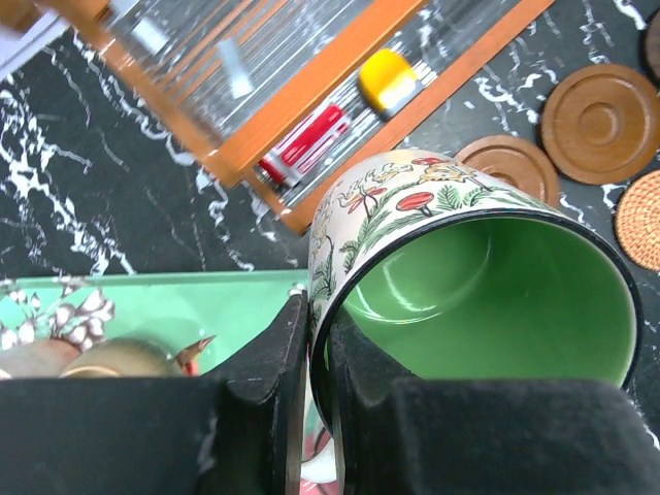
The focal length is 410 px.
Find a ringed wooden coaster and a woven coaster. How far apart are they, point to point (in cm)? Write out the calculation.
Ringed wooden coaster: at (509, 159), depth ≈ 37.2 cm
Woven coaster: at (637, 211), depth ≈ 37.4 cm
Offset in the image plane ≈ 13.1 cm
Depth offset = 37.4 - 37.2 = 0.2 cm
Straight-line distance = √(offset in the image plane² + depth offset²) = √(13.1² + 0.2²) = 13.1 cm
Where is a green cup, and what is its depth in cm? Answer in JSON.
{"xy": [470, 281], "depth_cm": 19.1}
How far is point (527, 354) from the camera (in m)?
0.16
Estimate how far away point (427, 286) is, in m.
0.19
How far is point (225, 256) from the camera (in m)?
0.40
